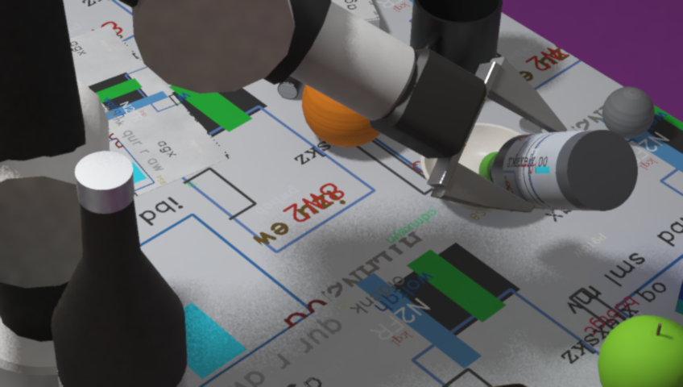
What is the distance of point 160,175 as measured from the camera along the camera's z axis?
127.7cm

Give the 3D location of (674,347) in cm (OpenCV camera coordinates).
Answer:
(22.4, 10.4, 107.3)

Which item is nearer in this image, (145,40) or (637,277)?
(145,40)

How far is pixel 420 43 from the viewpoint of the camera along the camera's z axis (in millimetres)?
1323

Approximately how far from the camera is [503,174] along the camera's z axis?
1.11m

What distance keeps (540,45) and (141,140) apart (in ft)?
1.21

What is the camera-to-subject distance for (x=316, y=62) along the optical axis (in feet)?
3.34

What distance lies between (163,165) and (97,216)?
0.45 metres

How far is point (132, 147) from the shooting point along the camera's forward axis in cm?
130.1

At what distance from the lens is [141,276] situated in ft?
2.87

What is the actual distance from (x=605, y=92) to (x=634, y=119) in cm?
7.9

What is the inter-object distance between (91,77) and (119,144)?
0.09 meters

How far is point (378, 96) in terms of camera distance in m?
1.03

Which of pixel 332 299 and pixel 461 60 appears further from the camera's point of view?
pixel 461 60

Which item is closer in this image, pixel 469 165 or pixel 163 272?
pixel 163 272

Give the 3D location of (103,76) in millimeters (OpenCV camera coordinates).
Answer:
(-204, -100, 1367)

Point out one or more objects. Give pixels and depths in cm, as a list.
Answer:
- ball (628, 112): 129.8 cm

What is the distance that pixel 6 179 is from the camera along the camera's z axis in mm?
973
